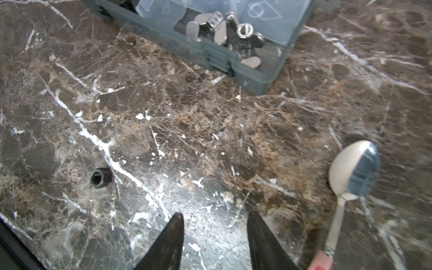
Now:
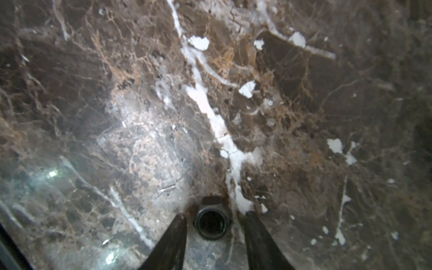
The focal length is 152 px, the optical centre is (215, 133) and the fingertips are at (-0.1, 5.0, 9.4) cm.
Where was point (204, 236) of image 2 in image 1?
[95, 187]
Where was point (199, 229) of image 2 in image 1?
[93, 184]
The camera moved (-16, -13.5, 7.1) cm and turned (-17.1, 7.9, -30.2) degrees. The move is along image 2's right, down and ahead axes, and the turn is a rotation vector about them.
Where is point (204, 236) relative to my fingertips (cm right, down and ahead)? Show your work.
Same point in image 1: (95, 187)
Lens distortion: small
Corrected for the turn = (95, 187) rotated by (17.1, -7.9, 30.2) degrees = (56, 64)
Disparity in y = 64 − 236 = -172 px
Pixels from centre = 64 − 133 = -69 px
Depth = (focal length × move down − pixels from centre × move ahead) / disparity = (152 × (-13.5) − (-69) × 7.1) / (-172) = (-2052 − (-489.9)) / (-172) = -1562.1 / (-172) = 9.1 cm
Right of the camera ≈ -0.7 cm
Down from the camera ≈ 5.8 cm
Offset = (right, down, depth) − fingertips = (-0.7, 5.8, 9.1) − (-0.1, 5.0, 9.4) = (-0.6, 0.8, -0.3) cm
If I closed now, would that point be between the fingertips? yes
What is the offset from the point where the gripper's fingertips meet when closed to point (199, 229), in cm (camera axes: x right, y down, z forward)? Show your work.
Same point in image 1: (93, 184)
Lens distortion: small
Corrected for the turn = (93, 184) rotated by (17.1, -7.9, 30.2) degrees = (55, 59)
Disparity in y = 59 − 229 = -170 px
Pixels from centre = 59 − 133 = -74 px
Depth = (focal length × move down − pixels from centre × move ahead) / disparity = (152 × (-13.5) − (-74) × 7.1) / (-170) = (-2052 − (-525.4)) / (-170) = -1526.6 / (-170) = 9.0 cm
Right of the camera ≈ -0.9 cm
Down from the camera ≈ 5.3 cm
Offset = (right, down, depth) − fingertips = (-0.9, 5.3, 9.0) − (-0.1, 5.0, 9.4) = (-0.8, 0.3, -0.4) cm
If I closed now, would that point be between the fingertips? yes
